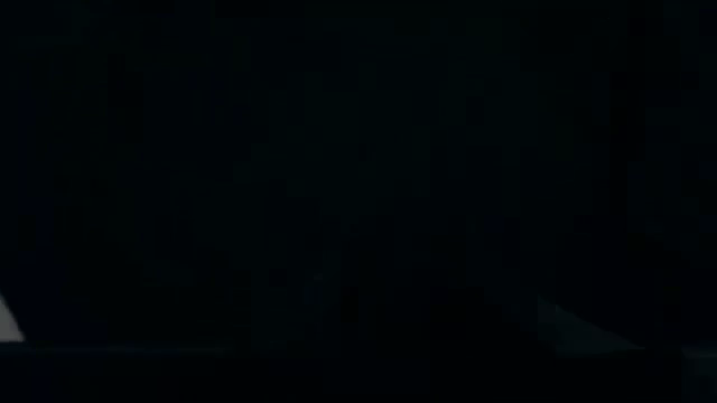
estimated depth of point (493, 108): 0.15 m
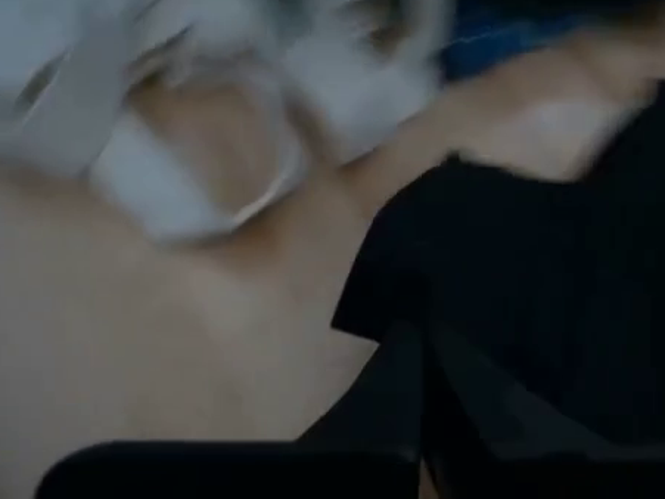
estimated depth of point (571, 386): 0.21 m
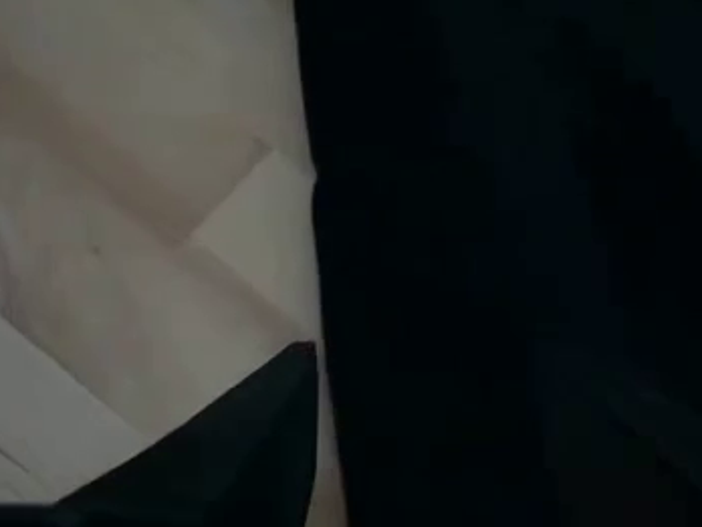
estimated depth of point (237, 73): 0.22 m
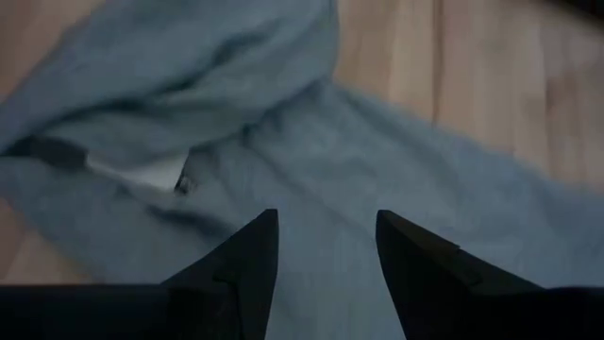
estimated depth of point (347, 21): 0.28 m
